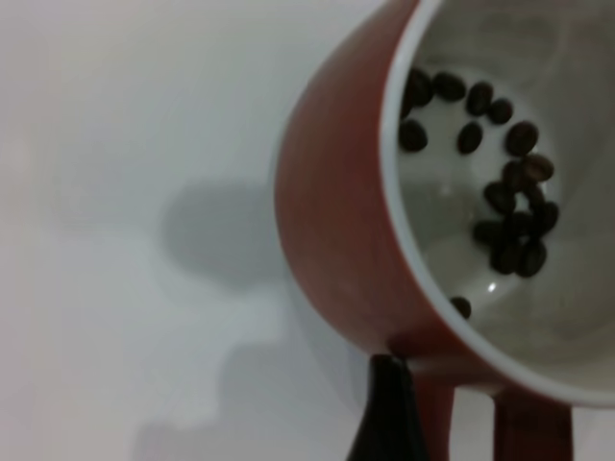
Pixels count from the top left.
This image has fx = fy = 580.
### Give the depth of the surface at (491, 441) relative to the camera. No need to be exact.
196 millimeters

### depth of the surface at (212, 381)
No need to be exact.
180 millimeters

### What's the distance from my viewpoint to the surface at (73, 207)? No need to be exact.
178 millimeters

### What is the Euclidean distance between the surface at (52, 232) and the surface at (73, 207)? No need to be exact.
10 millimeters

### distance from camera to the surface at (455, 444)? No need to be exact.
194 millimeters

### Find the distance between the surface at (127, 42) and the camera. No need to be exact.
183 millimeters

